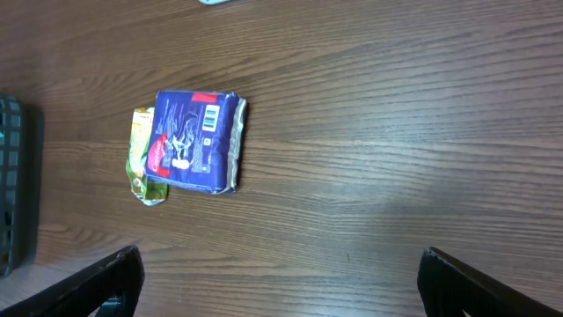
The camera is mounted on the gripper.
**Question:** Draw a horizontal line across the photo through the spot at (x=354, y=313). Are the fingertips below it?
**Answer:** No

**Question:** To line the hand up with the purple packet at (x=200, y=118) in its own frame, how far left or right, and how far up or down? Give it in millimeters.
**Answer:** Left 103mm, down 35mm

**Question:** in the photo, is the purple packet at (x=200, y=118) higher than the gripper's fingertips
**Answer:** Yes

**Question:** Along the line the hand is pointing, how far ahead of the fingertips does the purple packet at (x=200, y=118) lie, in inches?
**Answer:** 11.0in

